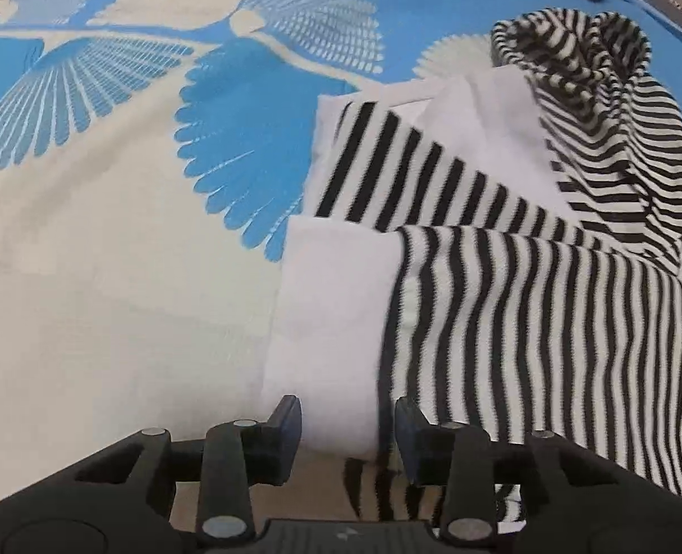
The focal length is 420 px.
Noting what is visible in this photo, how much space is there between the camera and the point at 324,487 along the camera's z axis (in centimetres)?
16.6

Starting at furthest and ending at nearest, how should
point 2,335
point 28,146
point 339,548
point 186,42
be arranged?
point 186,42 > point 28,146 > point 2,335 > point 339,548

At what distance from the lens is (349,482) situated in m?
0.168

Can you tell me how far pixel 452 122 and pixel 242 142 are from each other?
0.451 feet

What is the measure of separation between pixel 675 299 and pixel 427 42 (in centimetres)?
31.4

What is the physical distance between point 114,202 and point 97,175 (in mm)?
26

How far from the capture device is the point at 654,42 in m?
0.460

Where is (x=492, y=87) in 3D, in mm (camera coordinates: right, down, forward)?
(107, -137, 261)

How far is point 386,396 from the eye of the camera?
183mm

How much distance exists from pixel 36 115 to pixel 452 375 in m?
0.318

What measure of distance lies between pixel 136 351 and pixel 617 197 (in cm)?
32.9

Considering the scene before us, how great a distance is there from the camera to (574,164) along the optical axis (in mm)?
264

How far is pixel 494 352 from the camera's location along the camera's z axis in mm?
195

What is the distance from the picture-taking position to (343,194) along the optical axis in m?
0.229

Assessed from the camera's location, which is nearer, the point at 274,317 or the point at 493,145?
the point at 274,317

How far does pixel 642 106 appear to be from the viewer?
0.315 meters

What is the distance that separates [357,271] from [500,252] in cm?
7.9

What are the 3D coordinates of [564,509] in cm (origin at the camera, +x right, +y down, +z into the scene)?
(3.9, 4.0, 5.6)

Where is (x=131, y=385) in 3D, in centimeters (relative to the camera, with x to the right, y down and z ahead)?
(-10.4, 5.2, 18.2)

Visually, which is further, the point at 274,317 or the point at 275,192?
the point at 275,192

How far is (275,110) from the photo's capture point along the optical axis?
10.53 inches

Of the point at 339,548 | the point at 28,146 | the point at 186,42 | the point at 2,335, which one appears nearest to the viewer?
the point at 339,548

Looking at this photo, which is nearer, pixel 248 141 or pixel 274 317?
pixel 274 317
